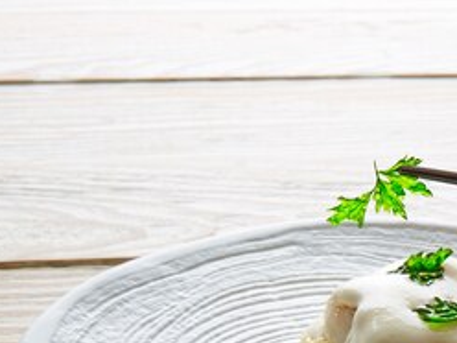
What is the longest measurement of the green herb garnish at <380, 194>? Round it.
~4cm

